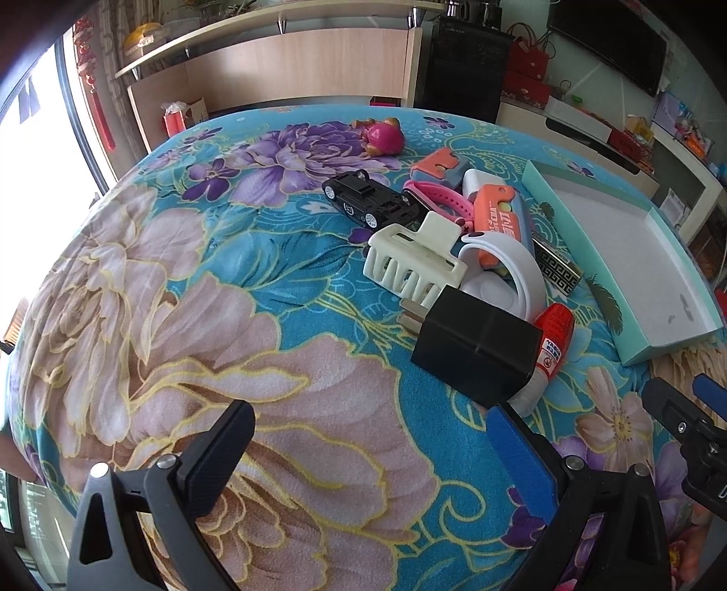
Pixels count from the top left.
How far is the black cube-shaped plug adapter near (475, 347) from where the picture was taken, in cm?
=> 10.4 cm
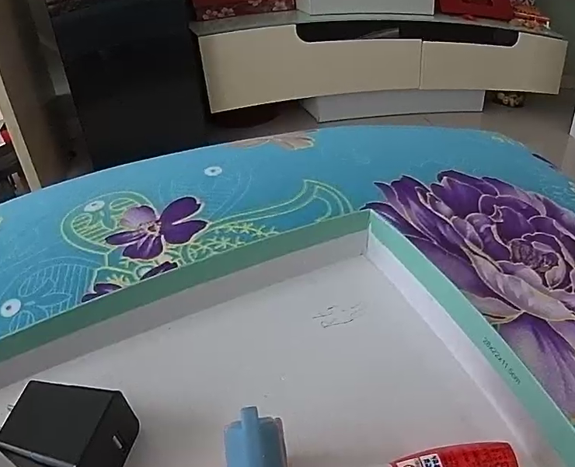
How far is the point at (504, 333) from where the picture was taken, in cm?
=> 23.3 cm
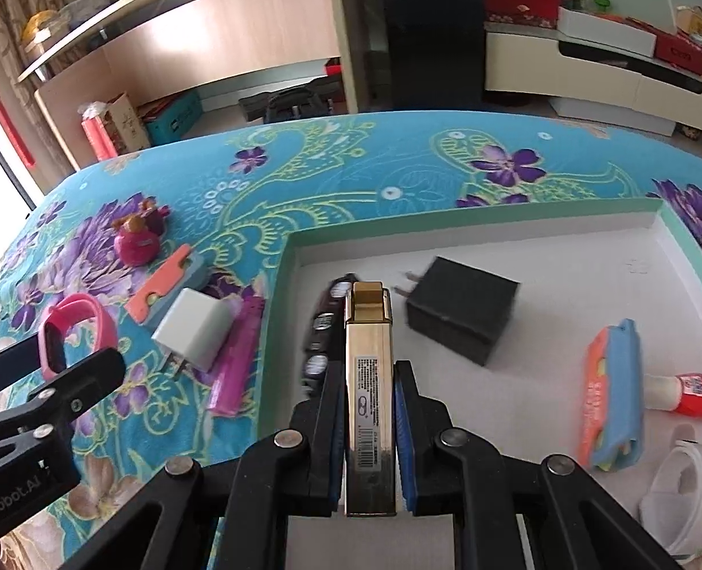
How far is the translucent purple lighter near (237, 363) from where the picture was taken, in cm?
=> 20.1 cm
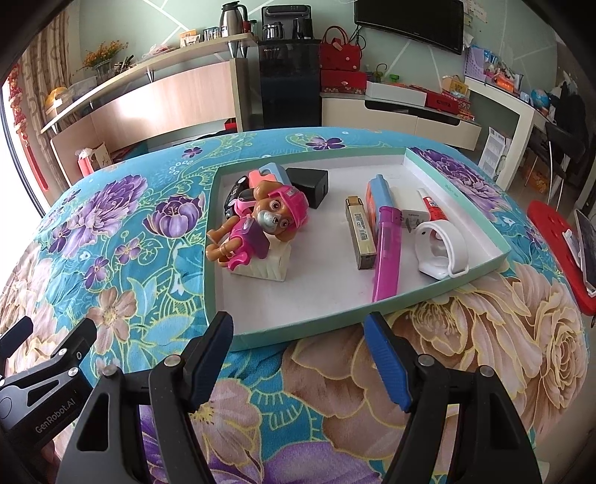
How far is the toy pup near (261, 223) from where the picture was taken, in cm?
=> 15.9 cm
